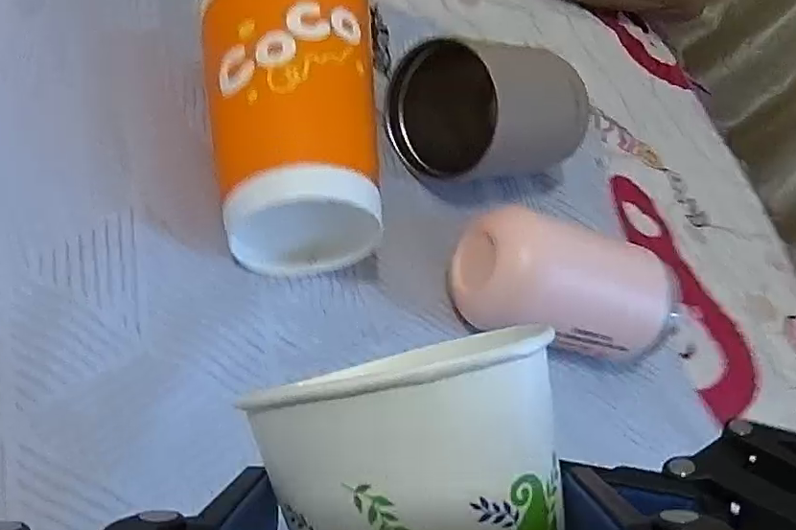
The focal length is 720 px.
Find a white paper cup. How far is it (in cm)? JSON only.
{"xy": [411, 470], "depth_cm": 11.1}
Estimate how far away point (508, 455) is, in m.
0.115
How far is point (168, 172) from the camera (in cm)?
27.1
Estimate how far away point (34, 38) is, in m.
0.260
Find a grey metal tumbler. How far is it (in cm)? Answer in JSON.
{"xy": [470, 106], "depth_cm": 33.9}
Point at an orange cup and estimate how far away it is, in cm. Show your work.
Location: (284, 7)
Edges: (209, 106), (373, 97)
Span in pixels = √((373 − 209)² + (106 − 97)²) = 164 px
Physical span ≈ 6.4 cm
Distance = focal length × physical span / span in pixels = 720 × 6.4 / 164 = 28.1 cm
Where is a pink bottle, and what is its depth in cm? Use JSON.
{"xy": [524, 266], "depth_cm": 29.9}
